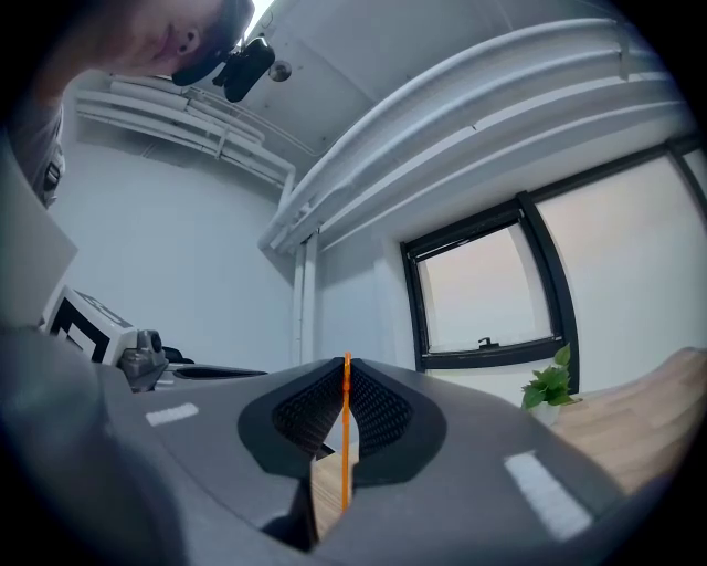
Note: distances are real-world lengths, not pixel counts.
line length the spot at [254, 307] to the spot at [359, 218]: 1185 millimeters
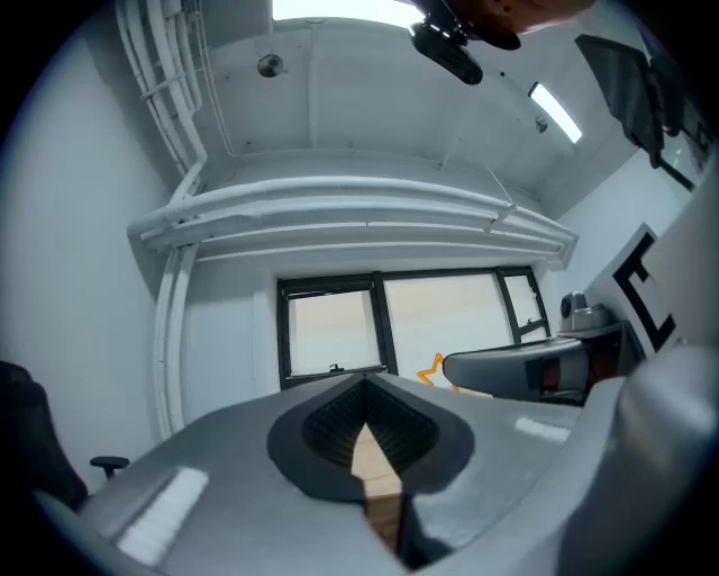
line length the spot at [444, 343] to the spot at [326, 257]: 1305 millimeters
